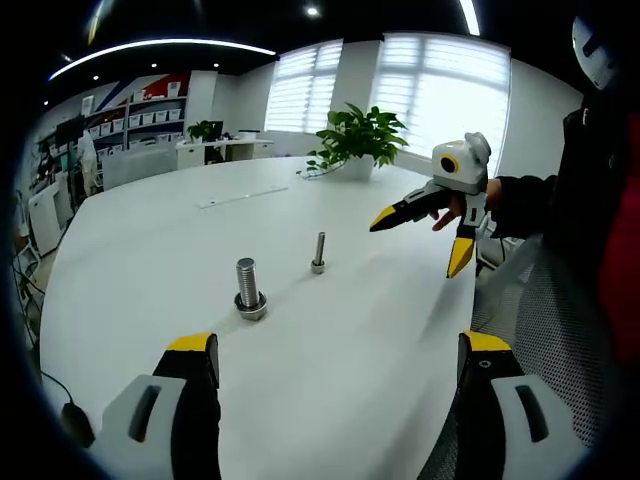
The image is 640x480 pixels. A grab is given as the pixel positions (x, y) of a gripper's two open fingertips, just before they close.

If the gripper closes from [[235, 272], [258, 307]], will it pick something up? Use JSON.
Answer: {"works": true}

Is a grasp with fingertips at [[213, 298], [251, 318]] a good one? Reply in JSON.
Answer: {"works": false, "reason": "misses"}

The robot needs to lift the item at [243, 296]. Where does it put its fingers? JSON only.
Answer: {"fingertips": [[227, 286], [269, 286]]}

